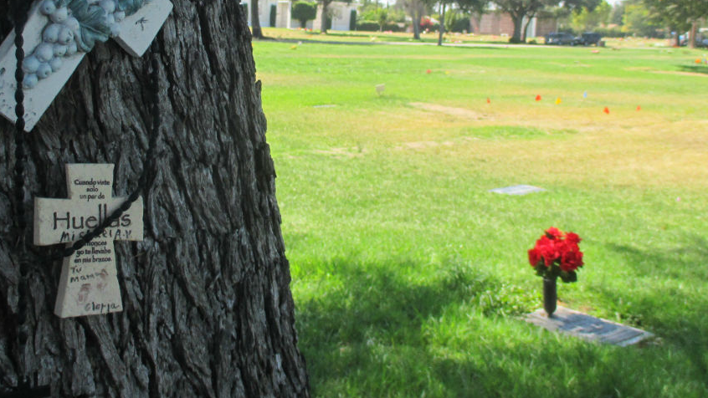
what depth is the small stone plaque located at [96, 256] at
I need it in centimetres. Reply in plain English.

The small stone plaque located at [96, 256] has a depth from the camera of 79.8 cm.

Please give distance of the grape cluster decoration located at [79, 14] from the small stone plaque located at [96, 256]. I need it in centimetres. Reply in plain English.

Measured in 3D, the distance from the grape cluster decoration located at [79, 14] to the small stone plaque located at [96, 256] is 19.0 cm.

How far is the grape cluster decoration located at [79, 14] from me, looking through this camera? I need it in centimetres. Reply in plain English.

From the lens, the grape cluster decoration located at [79, 14] is about 77.8 cm away.

